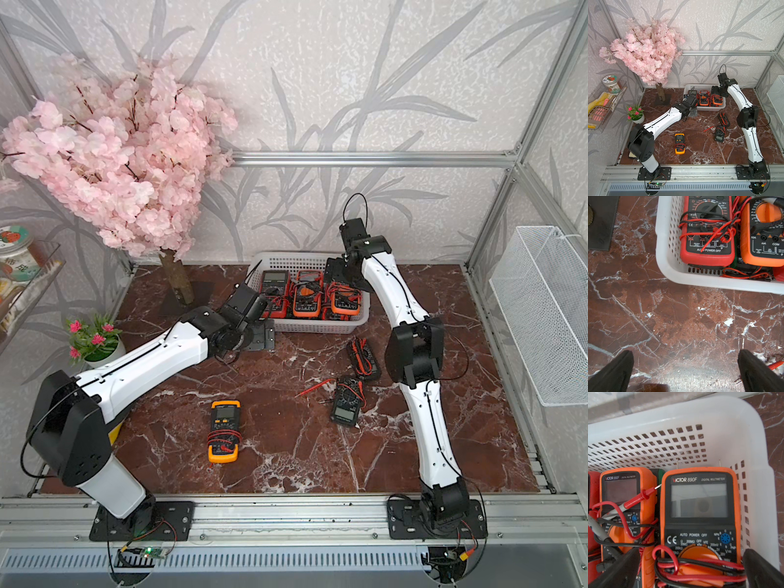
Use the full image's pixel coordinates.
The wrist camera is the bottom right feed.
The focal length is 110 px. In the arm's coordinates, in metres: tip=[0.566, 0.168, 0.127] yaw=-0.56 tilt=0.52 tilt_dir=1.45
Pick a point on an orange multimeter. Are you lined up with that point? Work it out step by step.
Orange multimeter: at (700, 500)
Where the gripper would land: (692, 549)
Gap right in the picture ≈ 0.004 m
Gap up in the picture ≈ 0.042 m
Picture right, in the arm's axes = (cos(yaw), sin(yaw)) = (cos(-0.56), sin(-0.56)) = (0.847, -0.531)
Picture up, in the arm's axes = (-sin(yaw), cos(yaw)) = (0.531, 0.847)
Move = gap right × picture right + gap up × picture up = 0.004 × (0.847, -0.531) + 0.042 × (0.531, 0.847) = (0.026, 0.033) m
Goal = tip + move = (0.566, 0.168) + (0.026, 0.033) = (0.592, 0.201) m
Distance to move = √(0.026² + 0.033²) = 0.042 m
Lined up (within 0.02 m)? 0.042 ≥ 0.02, so no
